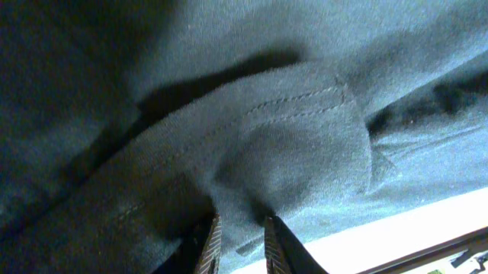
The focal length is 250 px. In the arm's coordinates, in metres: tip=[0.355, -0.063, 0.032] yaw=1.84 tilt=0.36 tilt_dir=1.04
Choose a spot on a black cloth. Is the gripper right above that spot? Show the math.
Black cloth: at (239, 73)
Spot straight below the gripper: (222, 155)
Error right in the picture: about 0.009 m
Error up in the picture: about 0.043 m
Picture right, in the arm's axes = (cos(yaw), sin(yaw)) = (cos(1.84), sin(1.84)) = (-0.266, 0.964)
Picture up, in the arm's axes = (-sin(yaw), cos(yaw)) = (-0.964, -0.266)
Move = error right * picture right + error up * picture up = 0.009 * (-0.266, 0.964) + 0.043 * (-0.964, -0.266) = (-0.044, -0.003) m
New position = tip + move = (0.355, -0.063) + (-0.044, -0.003) = (0.311, -0.066) m
Distance to move = sqrt((-0.044)^2 + (-0.003)^2) = 0.044 m
Lined up (within 0.02 m)? 0.044 >= 0.02, so no
